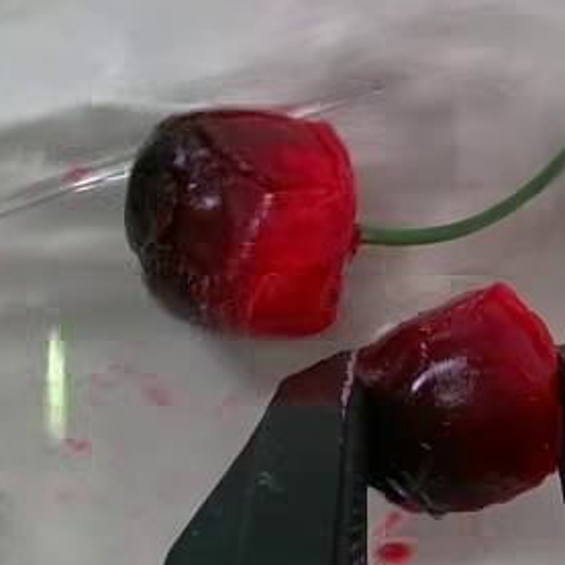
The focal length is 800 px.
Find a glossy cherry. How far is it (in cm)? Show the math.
Position in the image: (447, 366)
Opposite edges: (448, 303), (477, 511)
Apparent size = sqrt((477 - 448)**2 + (511 - 303)**2) = 210 px
Real size ~ 2.5 cm
Depth = focal length * real size / apparent size = 800 * 2.5 / 210 = 9.5 cm
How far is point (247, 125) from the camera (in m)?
0.101
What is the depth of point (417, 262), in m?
0.121
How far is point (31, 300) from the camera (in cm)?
12.1
